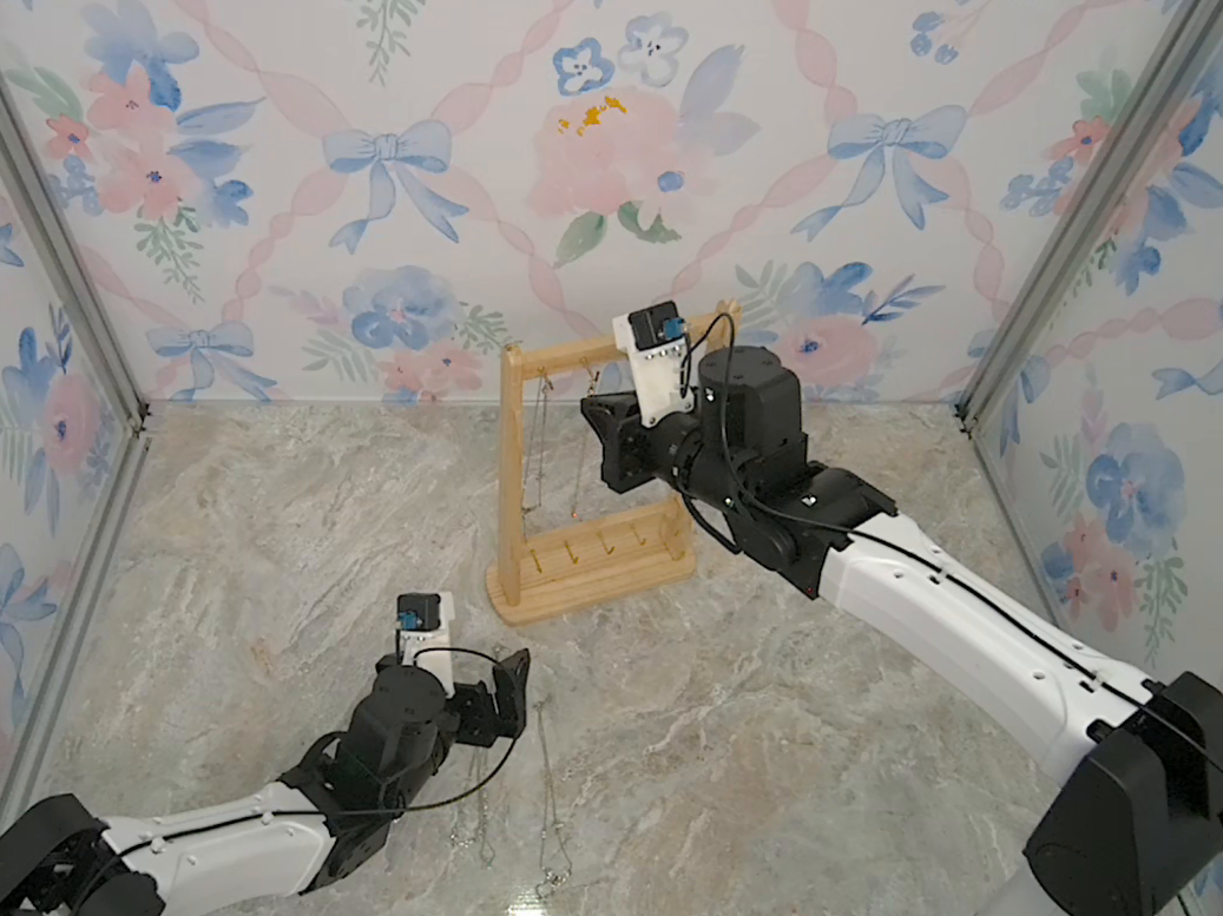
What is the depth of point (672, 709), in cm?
95.4
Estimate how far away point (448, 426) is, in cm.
122.0
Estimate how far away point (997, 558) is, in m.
1.078
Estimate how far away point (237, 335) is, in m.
1.177
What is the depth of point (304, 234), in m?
1.061
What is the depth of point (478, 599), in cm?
103.8
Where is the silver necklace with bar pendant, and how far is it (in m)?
(545, 380), 0.779 m
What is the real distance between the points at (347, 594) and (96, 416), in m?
0.454
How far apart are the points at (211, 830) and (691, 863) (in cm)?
50.2
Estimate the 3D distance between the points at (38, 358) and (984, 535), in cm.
117.3
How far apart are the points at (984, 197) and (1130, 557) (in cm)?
43.8
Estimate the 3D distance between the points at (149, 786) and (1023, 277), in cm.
118.4
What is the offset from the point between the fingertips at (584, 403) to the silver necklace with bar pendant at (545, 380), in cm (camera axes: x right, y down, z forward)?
-3.6, -1.9, -2.0
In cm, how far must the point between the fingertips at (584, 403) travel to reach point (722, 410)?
20.6
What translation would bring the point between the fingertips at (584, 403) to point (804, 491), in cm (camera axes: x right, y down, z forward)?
13.4, 8.1, -19.3
